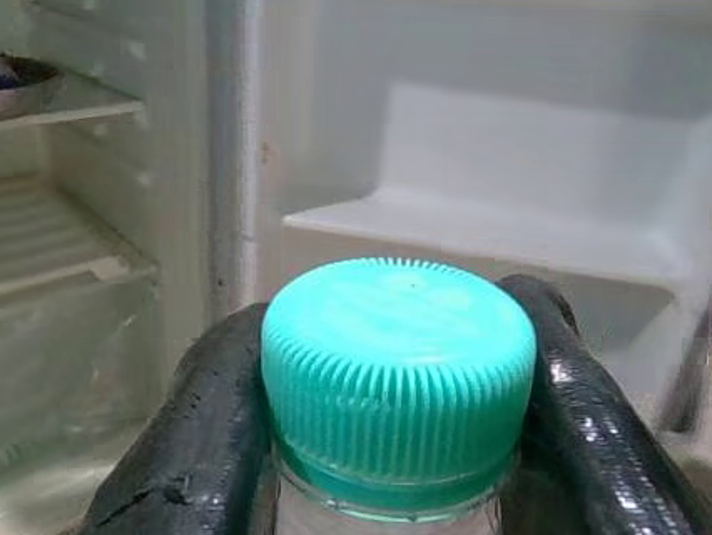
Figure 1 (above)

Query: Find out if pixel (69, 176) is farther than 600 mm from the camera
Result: yes
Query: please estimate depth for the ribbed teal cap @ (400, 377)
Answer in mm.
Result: 64
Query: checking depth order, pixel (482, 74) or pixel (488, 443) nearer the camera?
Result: pixel (488, 443)
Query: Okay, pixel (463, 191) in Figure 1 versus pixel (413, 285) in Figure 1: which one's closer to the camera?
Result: pixel (413, 285) in Figure 1
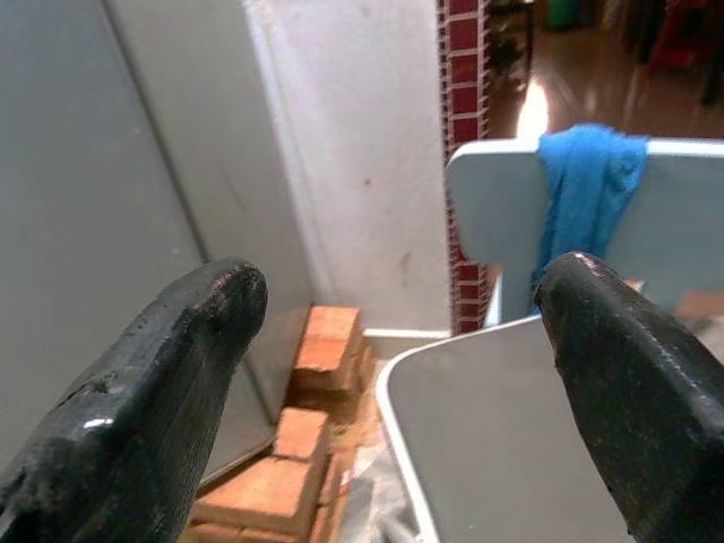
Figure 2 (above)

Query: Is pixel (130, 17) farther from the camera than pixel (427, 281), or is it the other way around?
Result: pixel (427, 281)
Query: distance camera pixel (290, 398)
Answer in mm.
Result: 1003
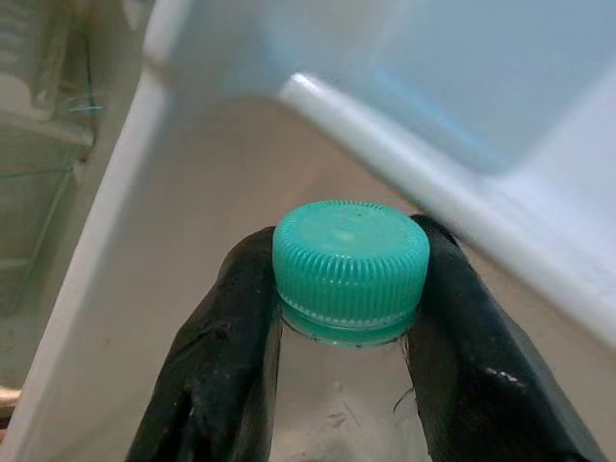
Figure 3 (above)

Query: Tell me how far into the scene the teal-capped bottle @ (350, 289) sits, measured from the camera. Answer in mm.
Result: 66
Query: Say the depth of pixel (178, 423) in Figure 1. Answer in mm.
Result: 65
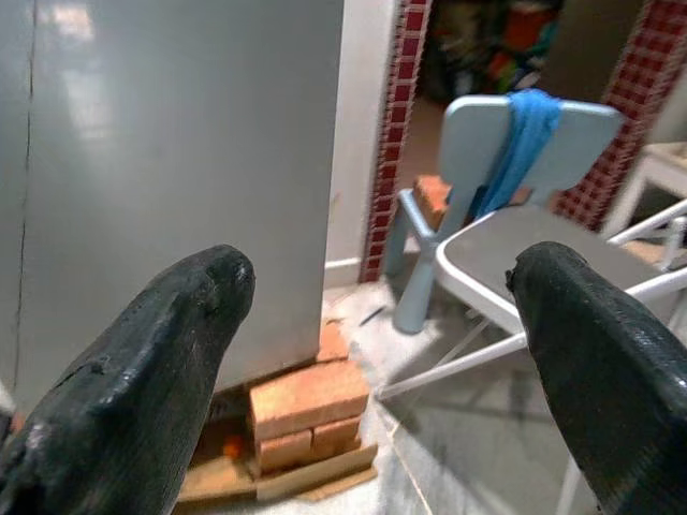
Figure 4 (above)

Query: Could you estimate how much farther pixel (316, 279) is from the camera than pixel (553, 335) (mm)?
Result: 651
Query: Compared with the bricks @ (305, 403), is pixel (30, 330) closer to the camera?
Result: yes
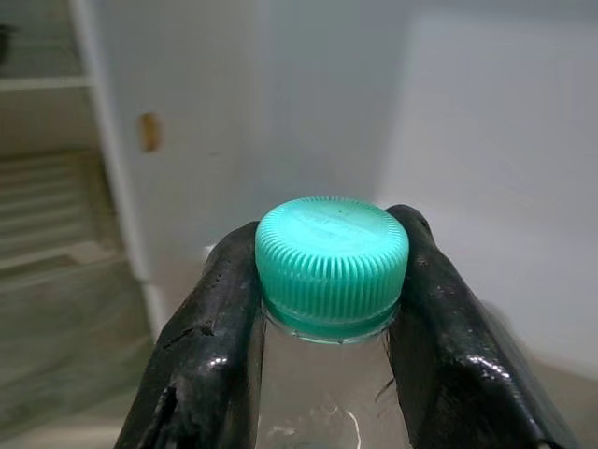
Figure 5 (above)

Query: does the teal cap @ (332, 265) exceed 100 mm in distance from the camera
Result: no
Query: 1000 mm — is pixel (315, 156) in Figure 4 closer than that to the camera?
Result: yes
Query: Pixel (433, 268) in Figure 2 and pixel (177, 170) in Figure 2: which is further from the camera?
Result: pixel (433, 268) in Figure 2
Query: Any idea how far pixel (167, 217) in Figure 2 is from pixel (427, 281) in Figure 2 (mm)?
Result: 650
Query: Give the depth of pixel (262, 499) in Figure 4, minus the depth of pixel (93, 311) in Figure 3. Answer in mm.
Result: 698
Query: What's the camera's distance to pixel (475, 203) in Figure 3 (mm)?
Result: 73
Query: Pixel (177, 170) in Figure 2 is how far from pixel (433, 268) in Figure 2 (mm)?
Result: 630
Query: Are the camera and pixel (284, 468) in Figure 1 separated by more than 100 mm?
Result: no
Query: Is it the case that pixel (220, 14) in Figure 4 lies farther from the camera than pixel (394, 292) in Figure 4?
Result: no
